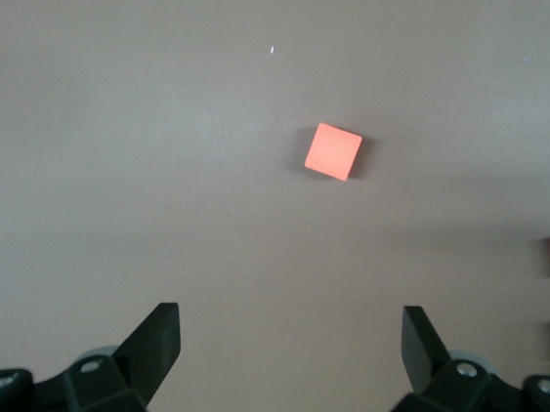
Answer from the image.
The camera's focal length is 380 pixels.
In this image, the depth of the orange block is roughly 50.8 centimeters.
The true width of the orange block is 5.9 centimeters.
